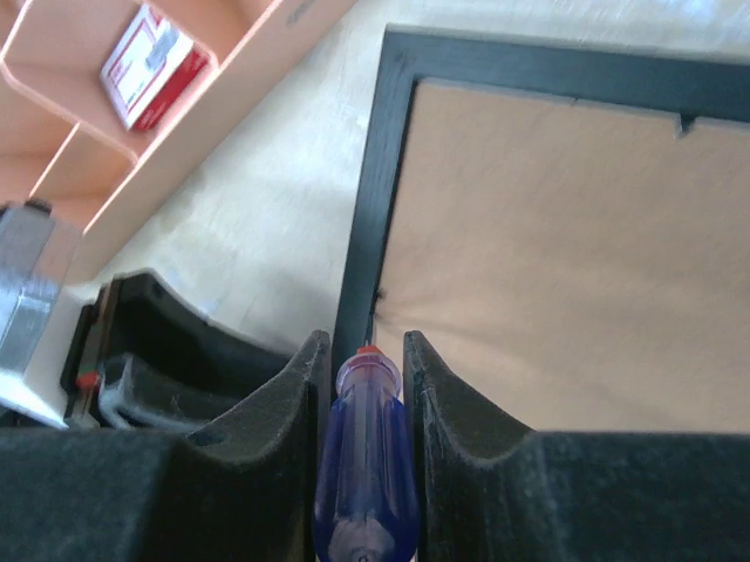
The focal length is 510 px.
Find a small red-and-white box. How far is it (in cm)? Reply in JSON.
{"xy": [155, 63], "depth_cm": 25.8}
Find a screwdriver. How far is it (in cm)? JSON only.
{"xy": [366, 506], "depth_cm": 9.2}
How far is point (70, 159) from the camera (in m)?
0.289
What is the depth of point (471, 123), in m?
0.210
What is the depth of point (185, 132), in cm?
27.1
